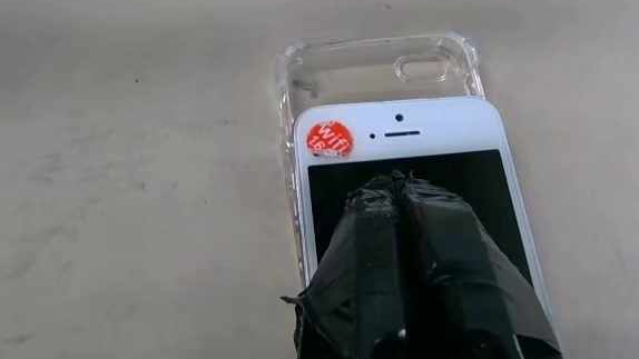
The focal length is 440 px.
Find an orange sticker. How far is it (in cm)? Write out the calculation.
Pixel: (324, 138)
Opposite edges: (306, 138), (353, 138)
Span in the image = 353 − 306 = 47 px
Real span ≈ 1.2 cm
Depth = focal length × real span / span in the image = 440 × 1.2 / 47 = 11.2 cm
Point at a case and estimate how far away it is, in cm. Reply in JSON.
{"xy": [379, 75], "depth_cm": 12.9}
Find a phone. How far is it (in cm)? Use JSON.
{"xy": [456, 169], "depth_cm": 11.5}
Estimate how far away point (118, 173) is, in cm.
10.8
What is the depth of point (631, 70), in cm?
13.6
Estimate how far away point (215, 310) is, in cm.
10.0
